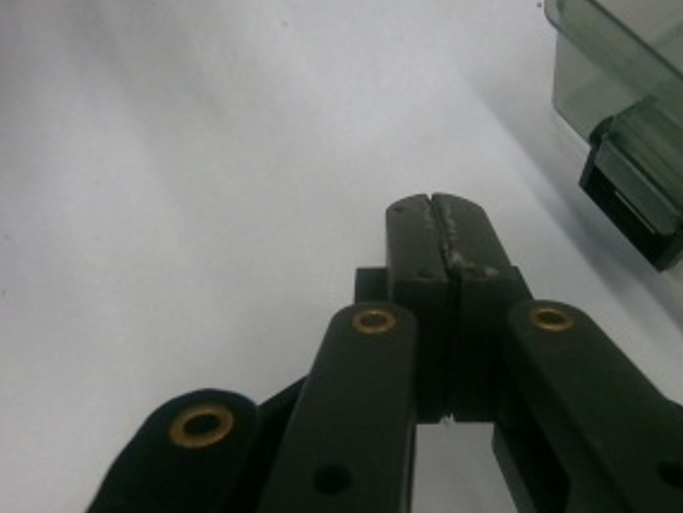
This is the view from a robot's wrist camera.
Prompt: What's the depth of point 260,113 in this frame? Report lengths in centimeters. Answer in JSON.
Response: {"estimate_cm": 15.5}

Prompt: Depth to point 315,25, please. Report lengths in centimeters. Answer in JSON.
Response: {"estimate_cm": 16.1}

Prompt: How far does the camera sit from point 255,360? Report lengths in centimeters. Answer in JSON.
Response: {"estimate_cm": 12.8}

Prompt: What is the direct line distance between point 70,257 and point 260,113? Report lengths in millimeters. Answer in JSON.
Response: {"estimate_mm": 68}

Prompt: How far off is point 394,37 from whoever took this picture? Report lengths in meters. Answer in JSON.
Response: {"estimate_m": 0.151}

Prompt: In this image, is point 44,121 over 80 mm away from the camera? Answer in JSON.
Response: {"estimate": true}

